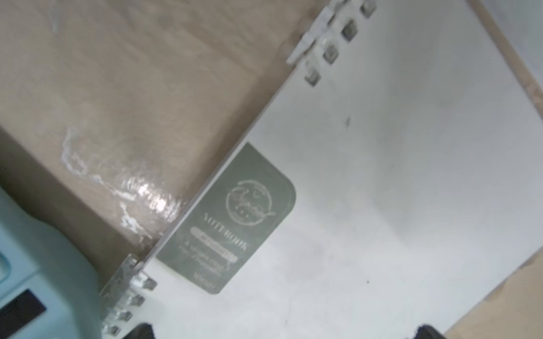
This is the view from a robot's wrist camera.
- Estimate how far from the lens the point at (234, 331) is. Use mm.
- 129 mm.
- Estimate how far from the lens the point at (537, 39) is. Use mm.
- 100 mm.
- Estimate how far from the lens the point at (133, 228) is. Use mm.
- 115 mm.
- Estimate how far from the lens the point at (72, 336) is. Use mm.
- 94 mm.
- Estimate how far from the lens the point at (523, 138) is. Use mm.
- 111 mm.
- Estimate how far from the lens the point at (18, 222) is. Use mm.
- 99 mm.
